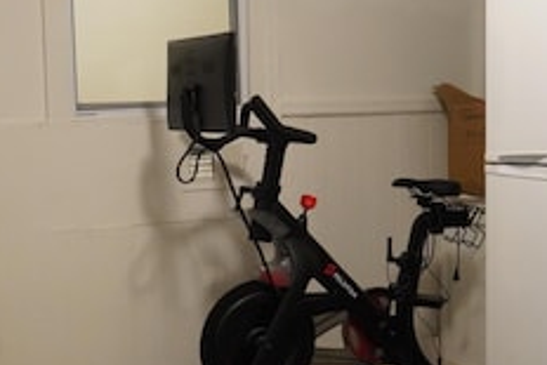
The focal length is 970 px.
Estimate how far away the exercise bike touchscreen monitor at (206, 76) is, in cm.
358.0
